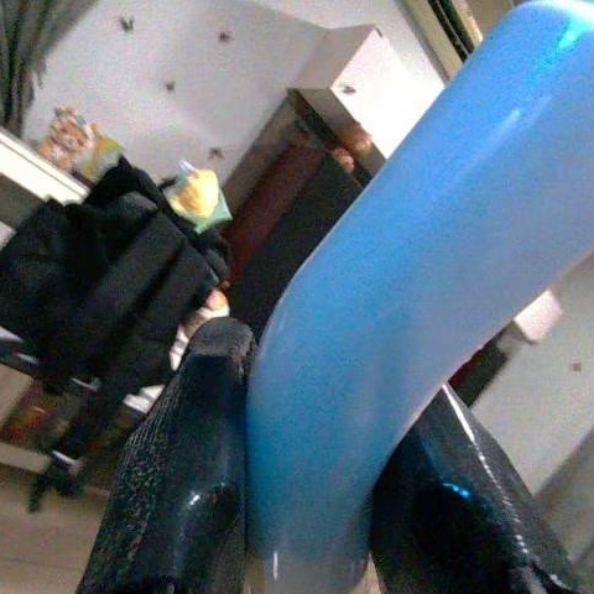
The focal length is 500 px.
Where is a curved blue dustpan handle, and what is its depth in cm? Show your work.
Location: (451, 265)
Edge pixels: (337, 225), (487, 340)
Size in pixels = √((487 − 337)² + (340 − 225)²) = 189 px
True size ≈ 2.3 cm
Distance from the camera = focal length × true size ÷ size in pixels = 500 × 2.3 ÷ 189 = 6.1 cm
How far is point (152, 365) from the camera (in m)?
0.58
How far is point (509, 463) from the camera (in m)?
0.06
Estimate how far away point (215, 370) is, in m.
0.07
